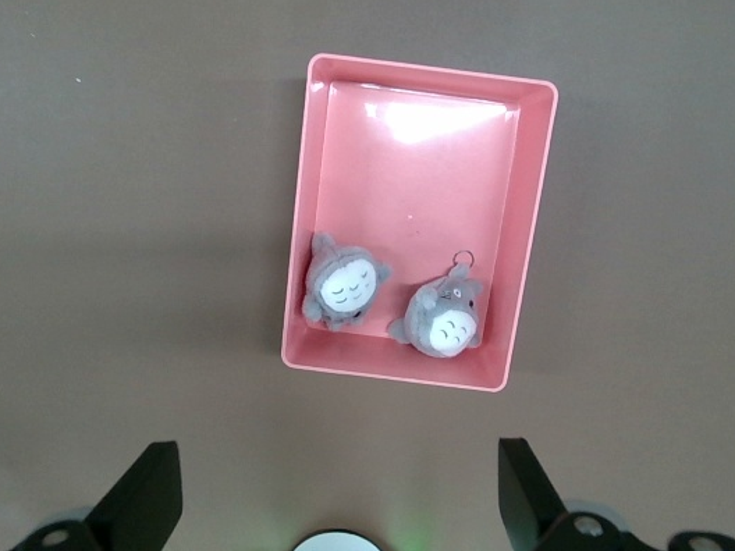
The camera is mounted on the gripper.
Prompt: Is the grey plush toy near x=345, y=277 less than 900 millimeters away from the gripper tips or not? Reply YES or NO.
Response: YES

